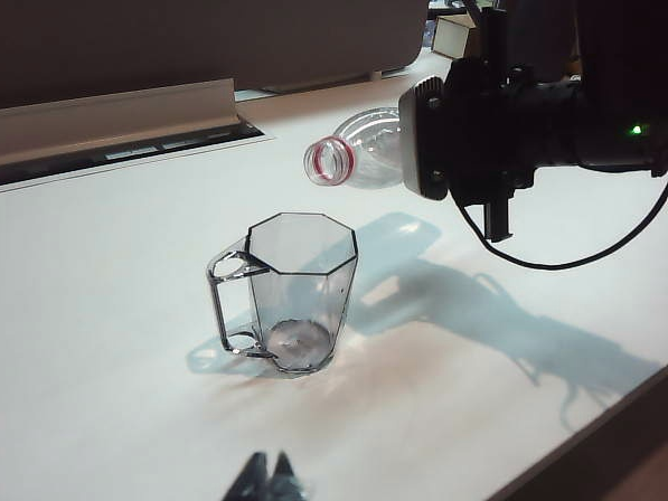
left or right for the bottle near x=360, y=157 right
So if I just push forward from here, do I pass within 4 centimetres of the mug near x=299, y=256? no
The mug near x=299, y=256: how far in front of the fingers, along the direction the hand points (centimetres)? 27.5 centimetres
Tell me how much farther the gripper must advance to line up with the bottle near x=360, y=157. [centimetres] 30.2 centimetres
